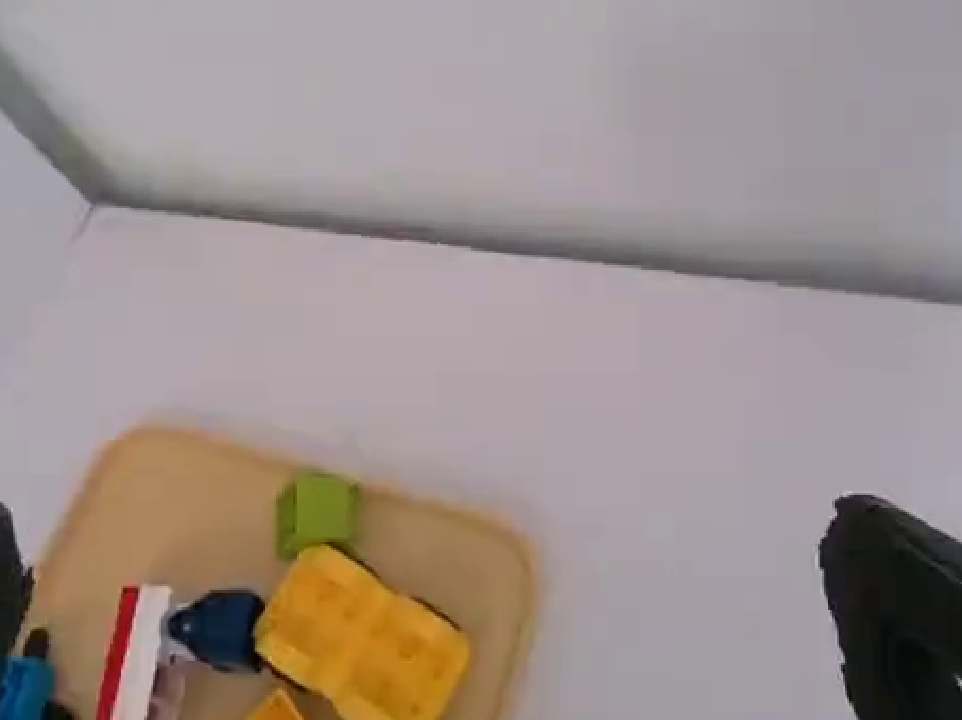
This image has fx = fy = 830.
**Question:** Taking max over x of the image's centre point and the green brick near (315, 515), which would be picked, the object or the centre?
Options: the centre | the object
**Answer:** the centre

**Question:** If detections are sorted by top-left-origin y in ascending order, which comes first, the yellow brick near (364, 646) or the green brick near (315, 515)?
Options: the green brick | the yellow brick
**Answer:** the green brick

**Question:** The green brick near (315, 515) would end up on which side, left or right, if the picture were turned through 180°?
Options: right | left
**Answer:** right

